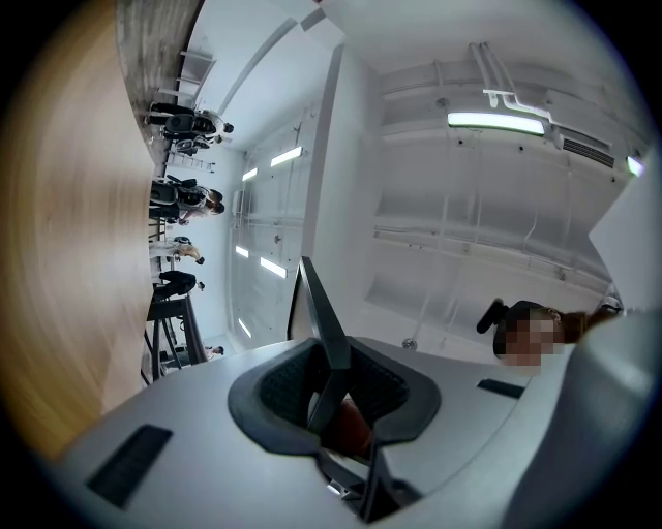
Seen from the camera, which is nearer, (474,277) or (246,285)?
(474,277)

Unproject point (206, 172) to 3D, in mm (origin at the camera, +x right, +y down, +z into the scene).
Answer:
(-4608, -3386, 4485)

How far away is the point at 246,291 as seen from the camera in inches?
221.45

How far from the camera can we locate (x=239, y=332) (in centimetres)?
597.0

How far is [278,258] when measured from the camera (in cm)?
466.3

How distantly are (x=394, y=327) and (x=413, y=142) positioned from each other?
321.5 cm

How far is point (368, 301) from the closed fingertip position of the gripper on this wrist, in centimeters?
293.8

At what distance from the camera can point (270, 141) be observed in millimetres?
4457

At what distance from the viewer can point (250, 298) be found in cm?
552.2

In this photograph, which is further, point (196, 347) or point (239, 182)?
point (239, 182)

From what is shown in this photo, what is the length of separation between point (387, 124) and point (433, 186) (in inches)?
55.95

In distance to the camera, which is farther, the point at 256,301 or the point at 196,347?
the point at 256,301

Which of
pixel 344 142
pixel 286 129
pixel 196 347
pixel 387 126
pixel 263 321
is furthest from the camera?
pixel 263 321

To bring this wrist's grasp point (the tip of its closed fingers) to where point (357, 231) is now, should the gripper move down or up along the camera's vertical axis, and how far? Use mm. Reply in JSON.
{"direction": "up", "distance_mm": 513}

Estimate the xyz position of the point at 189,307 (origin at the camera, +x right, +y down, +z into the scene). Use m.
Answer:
(-0.962, 0.310, 0.848)

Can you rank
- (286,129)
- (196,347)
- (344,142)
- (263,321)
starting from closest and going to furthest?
1. (196,347)
2. (344,142)
3. (286,129)
4. (263,321)

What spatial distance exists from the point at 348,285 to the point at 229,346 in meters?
6.12

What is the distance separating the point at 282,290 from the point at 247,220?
333.2cm

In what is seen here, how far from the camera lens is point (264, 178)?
16.275ft

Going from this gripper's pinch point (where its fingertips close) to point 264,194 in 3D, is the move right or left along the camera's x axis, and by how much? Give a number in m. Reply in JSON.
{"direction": "left", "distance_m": 2.279}

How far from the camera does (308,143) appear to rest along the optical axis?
334.3 centimetres

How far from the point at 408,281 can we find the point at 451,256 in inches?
30.20

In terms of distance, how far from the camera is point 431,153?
1923 millimetres

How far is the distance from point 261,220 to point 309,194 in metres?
4.07

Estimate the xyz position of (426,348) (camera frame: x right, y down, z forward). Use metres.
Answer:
(1.606, 1.439, 2.183)

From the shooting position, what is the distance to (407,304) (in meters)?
2.41

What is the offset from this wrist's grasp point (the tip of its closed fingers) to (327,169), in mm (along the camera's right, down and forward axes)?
(-38, -1095, 1505)
